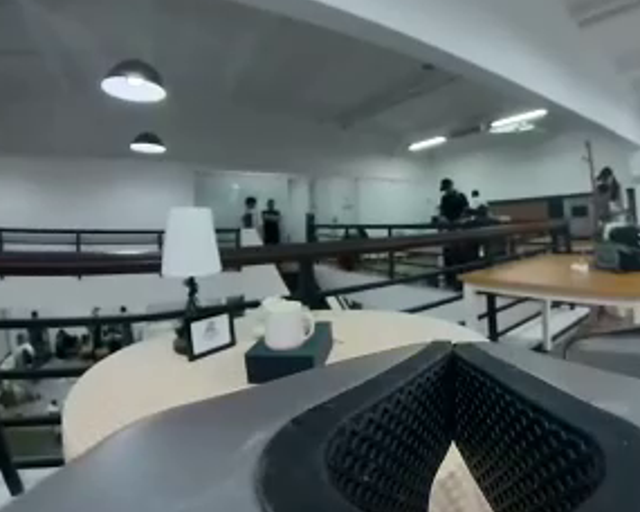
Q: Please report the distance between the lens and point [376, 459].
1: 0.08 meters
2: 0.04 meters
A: 1
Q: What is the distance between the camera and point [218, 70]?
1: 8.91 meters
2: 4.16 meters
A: 2
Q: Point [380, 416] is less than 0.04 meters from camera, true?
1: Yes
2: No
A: 2
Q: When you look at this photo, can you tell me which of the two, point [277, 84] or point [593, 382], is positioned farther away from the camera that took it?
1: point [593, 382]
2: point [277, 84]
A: 2
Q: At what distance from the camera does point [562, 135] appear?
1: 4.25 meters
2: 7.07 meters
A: 1
